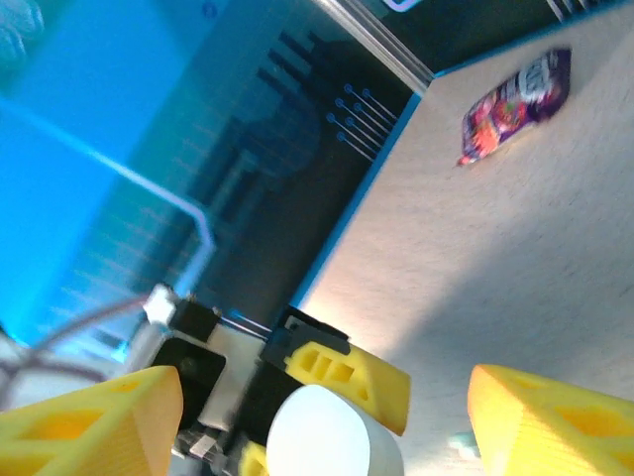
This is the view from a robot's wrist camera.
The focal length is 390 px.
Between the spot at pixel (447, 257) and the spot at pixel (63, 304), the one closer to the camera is the spot at pixel (447, 257).
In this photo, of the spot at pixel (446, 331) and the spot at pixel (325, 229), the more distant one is the spot at pixel (325, 229).
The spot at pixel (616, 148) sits 379 millimetres from the camera.
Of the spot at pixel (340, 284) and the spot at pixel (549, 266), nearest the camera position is the spot at pixel (549, 266).
